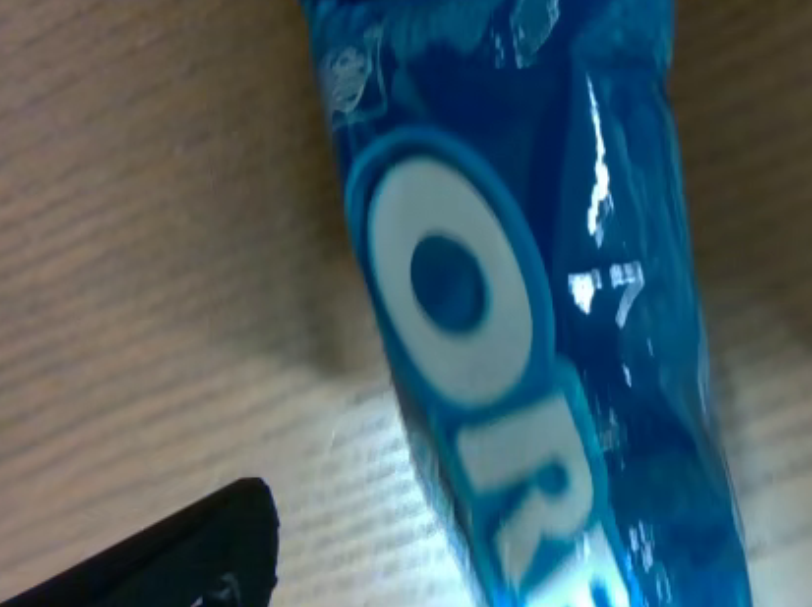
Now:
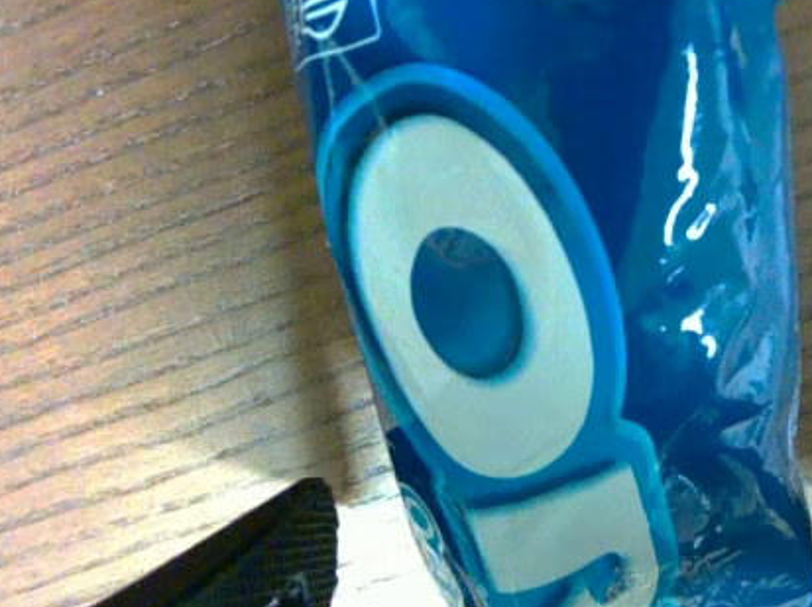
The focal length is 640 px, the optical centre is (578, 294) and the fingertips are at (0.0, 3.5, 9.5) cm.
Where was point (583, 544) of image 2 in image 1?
[534, 457]
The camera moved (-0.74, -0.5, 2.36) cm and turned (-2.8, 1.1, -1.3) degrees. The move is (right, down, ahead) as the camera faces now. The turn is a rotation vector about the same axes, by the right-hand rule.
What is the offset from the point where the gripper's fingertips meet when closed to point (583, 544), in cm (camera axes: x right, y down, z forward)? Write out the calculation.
Match in image 1: (534, 457)
Lens distortion: small
With the camera's turn undone = (534, 457) rotated by (2.8, -1.1, 1.3) degrees = (519, 423)
Shift in y = 423 - 544 = -121 px
Pixels from centre = 423 - 294 = 129 px
Depth = (focal length * move down - pixels from centre * move ahead) / shift = (640 * (-0.5) - 129 * 2.36) / (-121) = (-320 - 304.44) / (-121) = -624.44 / (-121) = 5.2 cm
Right of the camera = (x - centre x) * depth / focal length = (583 - 578) * 5.2 / 640 = 0.0 cm
Down from the camera = (y - centre y) * depth / focal length = (544 - 294) * 5.2 / 640 = 2.0 cm
From the fingertips = (right, down, depth) - fingertips = (0.0, 2.0, 5.2) - (0.0, 3.5, 9.5) = (0.0, -1.5, -4.3) cm
Between the fingers? no
